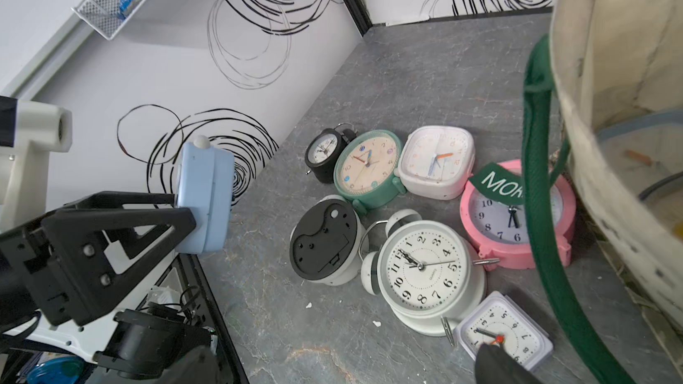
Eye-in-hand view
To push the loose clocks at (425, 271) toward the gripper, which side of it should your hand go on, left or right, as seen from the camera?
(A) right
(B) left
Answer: A
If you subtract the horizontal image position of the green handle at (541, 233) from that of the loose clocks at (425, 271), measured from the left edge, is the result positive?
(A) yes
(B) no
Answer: B
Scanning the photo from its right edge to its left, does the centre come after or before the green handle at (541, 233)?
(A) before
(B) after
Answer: B
